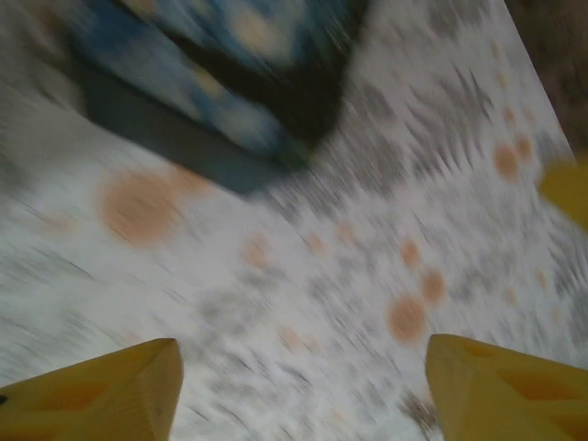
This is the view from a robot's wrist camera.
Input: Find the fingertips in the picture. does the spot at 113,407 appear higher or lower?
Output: In the picture, the spot at 113,407 appears lower than the fingertips.
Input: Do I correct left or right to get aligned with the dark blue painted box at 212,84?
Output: Left, as far as I can tell.
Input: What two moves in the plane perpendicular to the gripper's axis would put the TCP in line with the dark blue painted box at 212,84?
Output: Move the gripper 0.042 m left and 0.057 m up.
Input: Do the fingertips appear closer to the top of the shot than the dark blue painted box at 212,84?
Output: No.
